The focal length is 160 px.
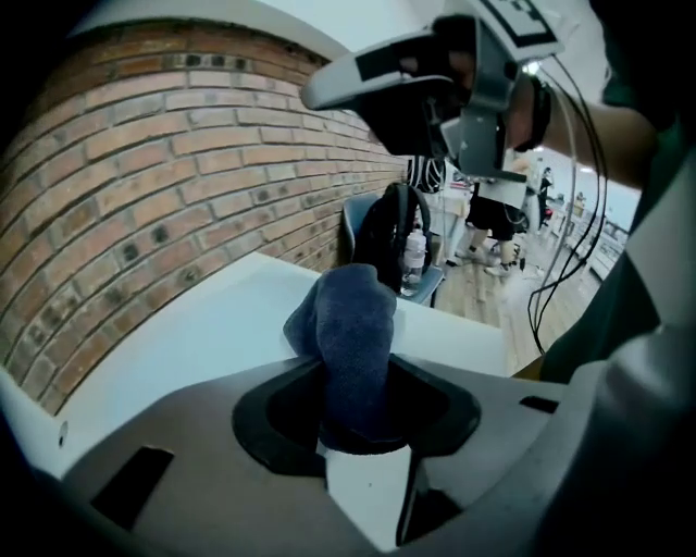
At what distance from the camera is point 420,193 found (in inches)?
27.56

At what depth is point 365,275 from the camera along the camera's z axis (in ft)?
0.350

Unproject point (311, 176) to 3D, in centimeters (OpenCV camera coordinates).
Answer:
(-14.9, -38.2, 55.7)

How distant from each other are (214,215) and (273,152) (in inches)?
10.15

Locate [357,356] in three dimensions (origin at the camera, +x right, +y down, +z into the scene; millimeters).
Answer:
(3, 42, 82)

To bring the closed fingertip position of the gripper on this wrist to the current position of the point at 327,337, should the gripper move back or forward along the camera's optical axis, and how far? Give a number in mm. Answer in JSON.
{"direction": "back", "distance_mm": 19}

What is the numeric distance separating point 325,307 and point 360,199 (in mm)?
842

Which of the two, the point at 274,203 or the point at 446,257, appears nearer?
the point at 274,203

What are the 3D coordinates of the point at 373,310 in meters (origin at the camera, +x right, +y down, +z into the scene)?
(0.013, 0.019, 0.094)

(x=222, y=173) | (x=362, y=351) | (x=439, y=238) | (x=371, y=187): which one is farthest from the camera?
(x=439, y=238)

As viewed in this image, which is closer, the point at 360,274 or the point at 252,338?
the point at 360,274

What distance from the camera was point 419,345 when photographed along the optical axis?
18.6 cm

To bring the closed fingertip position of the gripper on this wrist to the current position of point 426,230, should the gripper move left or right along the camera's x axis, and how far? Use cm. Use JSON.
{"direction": "right", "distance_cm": 35.9}

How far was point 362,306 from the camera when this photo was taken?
9.6 cm

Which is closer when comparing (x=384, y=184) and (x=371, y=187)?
(x=371, y=187)

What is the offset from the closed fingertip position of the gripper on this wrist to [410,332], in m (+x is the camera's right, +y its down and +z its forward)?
(0.070, 0.019, 0.093)

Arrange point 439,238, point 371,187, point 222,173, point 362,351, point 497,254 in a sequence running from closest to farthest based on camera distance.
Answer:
point 362,351 < point 222,173 < point 371,187 < point 439,238 < point 497,254

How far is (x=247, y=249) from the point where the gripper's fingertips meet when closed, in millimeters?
468

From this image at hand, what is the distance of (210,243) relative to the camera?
337mm

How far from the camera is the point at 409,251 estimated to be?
63.5 cm

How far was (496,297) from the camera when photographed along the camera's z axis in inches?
50.91

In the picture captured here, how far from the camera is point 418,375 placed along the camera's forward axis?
0.064 m

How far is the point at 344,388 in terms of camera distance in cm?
7.7

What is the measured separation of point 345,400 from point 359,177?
97.2 cm

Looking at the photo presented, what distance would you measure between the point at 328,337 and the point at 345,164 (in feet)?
2.730

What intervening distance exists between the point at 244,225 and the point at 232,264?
0.377ft

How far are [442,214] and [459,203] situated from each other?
0.640 feet
